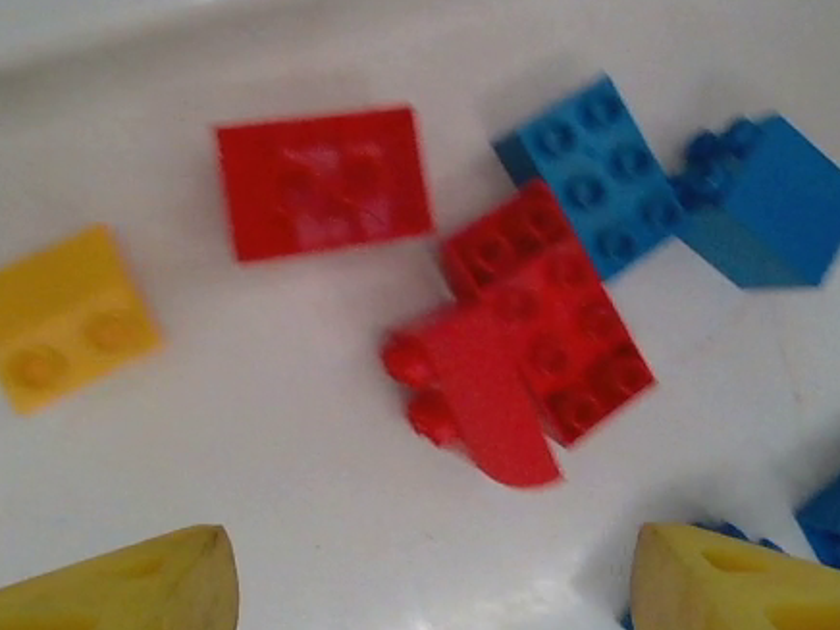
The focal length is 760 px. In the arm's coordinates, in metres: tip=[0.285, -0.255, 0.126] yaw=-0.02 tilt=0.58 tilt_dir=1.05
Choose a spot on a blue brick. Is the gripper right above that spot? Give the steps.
Blue brick: at (773, 210)
Where the gripper would land: (307, 441)
Gap right in the picture ≈ 0.118 m
Gap up in the picture ≈ 0.058 m
Picture right, in the arm's axes = (cos(yaw), sin(yaw)) = (cos(-0.02), sin(-0.02)) = (1.000, -0.020)
Picture up, in the arm's axes = (-sin(yaw), cos(yaw)) = (0.020, 1.000)
Move = gap right × picture right + gap up × picture up = 0.118 × (1.000, -0.020) + 0.058 × (0.020, 1.000) = (0.119, 0.056) m
Target = tip + move = (0.285, -0.255) + (0.119, 0.056) = (0.404, -0.199) m
Distance to move = √(0.119² + 0.056²) = 0.132 m
Lined up (within 0.02 m)? 0.132 ≥ 0.02, so no
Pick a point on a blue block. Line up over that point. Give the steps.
Blue block: at (584, 147)
Where the gripper would land: (307, 441)
Gap right in the picture ≈ 0.070 m
Gap up in the picture ≈ 0.075 m
Picture right, in the arm's axes = (cos(yaw), sin(yaw)) = (cos(-0.02), sin(-0.02)) = (1.000, -0.020)
Picture up, in the arm's axes = (-sin(yaw), cos(yaw)) = (0.020, 1.000)
Move = gap right × picture right + gap up × picture up = 0.070 × (1.000, -0.020) + 0.075 × (0.020, 1.000) = (0.072, 0.074) m
Target = tip + move = (0.285, -0.255) + (0.072, 0.074) = (0.357, -0.181) m
Distance to move = √(0.072² + 0.074²) = 0.103 m
Lined up already (within 0.02 m)? 0.103 ≥ 0.02, so no
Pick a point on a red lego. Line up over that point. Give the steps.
Red lego: at (318, 182)
Where the gripper would land: (307, 441)
Gap right in the picture ≈ -0.001 m
Gap up in the picture ≈ 0.063 m
Picture right, in the arm's axes = (cos(yaw), sin(yaw)) = (cos(-0.02), sin(-0.02)) = (1.000, -0.020)
Picture up, in the arm's axes = (-sin(yaw), cos(yaw)) = (0.020, 1.000)
Move = gap right × picture right + gap up × picture up = -0.001 × (1.000, -0.020) + 0.063 × (0.020, 1.000) = (0.000, 0.063) m
Target = tip + move = (0.285, -0.255) + (0.000, 0.063) = (0.285, -0.192) m
Distance to move = √(0.000² + 0.063²) = 0.063 m
Lined up already (within 0.02 m)? 0.063 ≥ 0.02, so no
